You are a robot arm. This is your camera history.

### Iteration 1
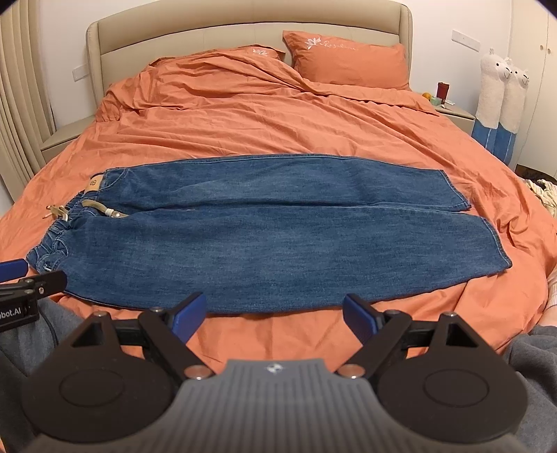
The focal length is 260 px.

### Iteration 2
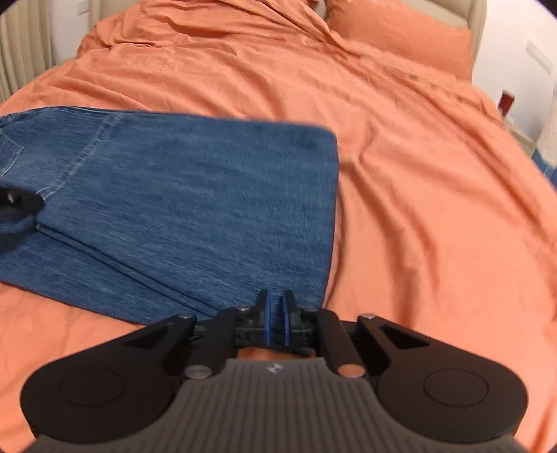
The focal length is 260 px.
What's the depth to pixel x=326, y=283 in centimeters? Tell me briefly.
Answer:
16.8 cm from the camera.
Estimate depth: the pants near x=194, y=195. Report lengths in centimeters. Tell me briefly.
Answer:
Estimated at 20.2 cm.
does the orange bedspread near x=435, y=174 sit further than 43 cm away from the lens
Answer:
no
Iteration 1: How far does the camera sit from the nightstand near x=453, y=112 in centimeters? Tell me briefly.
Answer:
About 124.2 cm from the camera.
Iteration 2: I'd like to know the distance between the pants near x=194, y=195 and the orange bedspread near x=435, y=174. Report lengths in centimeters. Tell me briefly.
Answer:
They're about 26.3 cm apart.
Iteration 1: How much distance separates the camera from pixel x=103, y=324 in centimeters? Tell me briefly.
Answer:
Roughly 7.1 cm.
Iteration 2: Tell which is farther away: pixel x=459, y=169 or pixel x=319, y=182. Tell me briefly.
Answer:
I'd go with pixel x=459, y=169.
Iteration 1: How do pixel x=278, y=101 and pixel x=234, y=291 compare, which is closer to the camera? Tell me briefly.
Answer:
Pixel x=234, y=291, it seems.
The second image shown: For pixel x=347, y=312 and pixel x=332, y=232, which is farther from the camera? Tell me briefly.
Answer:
Pixel x=332, y=232 is further away.
